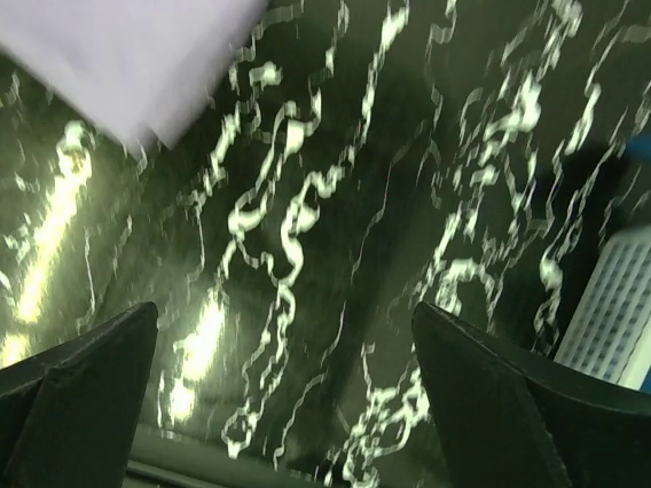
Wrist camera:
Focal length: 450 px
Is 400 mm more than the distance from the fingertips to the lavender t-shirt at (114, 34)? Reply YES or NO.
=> YES
